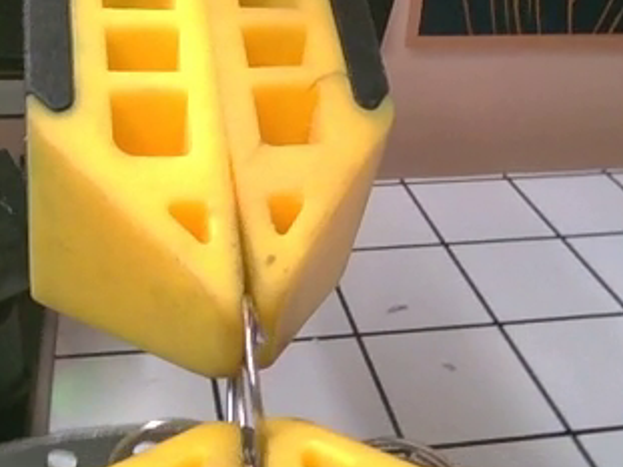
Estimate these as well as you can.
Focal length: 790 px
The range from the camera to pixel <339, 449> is 3.3 inches.
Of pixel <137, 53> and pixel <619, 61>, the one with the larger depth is pixel <619, 61>.
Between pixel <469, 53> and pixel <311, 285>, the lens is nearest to pixel <311, 285>.
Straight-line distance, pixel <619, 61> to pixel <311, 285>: 30.8 inches.
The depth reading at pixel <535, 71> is 31.0 inches.
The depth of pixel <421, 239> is 25.6 inches.
